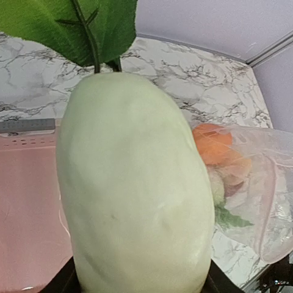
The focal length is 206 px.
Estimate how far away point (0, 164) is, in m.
0.277
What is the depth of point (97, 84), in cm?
6.7
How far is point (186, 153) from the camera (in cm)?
6.6
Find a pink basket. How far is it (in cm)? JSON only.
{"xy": [5, 201], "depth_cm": 26.8}
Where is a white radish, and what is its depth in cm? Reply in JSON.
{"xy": [133, 195], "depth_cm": 5.8}
